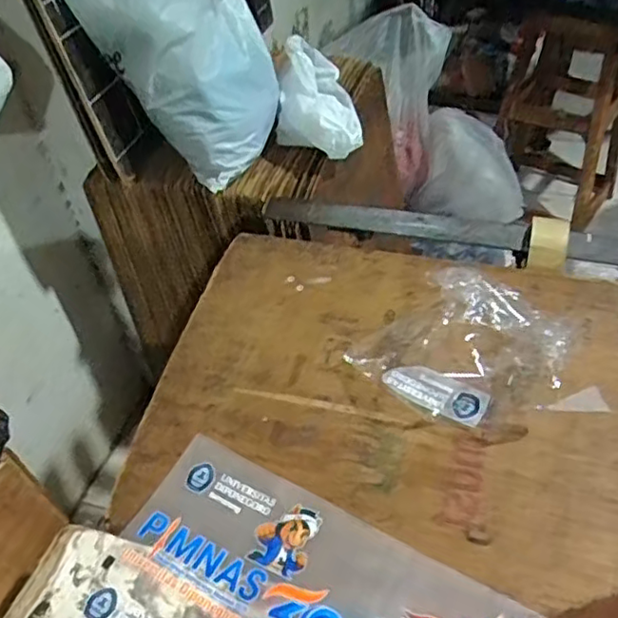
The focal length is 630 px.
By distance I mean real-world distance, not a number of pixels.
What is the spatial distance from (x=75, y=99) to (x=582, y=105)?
175.7cm

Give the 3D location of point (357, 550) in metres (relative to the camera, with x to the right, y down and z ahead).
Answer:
(0.050, 0.245, 0.642)

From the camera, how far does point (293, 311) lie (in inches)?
32.83

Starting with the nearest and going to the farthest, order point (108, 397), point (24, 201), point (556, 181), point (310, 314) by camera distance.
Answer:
point (310, 314) → point (24, 201) → point (108, 397) → point (556, 181)

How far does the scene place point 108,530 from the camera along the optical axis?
0.691 m

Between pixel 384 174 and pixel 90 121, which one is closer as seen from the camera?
pixel 90 121

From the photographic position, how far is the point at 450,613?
598 millimetres

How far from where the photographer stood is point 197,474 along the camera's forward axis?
0.720 meters

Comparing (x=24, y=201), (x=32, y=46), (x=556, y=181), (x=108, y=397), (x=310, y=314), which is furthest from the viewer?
(x=556, y=181)

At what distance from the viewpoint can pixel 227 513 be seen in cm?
68.3

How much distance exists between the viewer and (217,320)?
0.829m

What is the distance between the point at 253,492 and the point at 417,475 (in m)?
0.181

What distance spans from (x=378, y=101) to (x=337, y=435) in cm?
103.4

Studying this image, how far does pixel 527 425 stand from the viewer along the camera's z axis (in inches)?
27.48

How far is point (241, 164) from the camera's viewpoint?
104.7 cm

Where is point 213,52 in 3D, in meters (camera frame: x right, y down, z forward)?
(-0.151, -0.406, 1.002)

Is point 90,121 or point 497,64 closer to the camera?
point 90,121

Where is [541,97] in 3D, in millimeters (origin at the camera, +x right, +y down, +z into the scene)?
(777, -707, 2114)

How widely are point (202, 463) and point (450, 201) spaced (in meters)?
1.340

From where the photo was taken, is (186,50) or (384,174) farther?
(384,174)

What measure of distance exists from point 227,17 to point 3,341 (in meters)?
0.789

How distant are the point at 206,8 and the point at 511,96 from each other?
1.484 meters

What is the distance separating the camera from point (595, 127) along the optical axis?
7.026ft
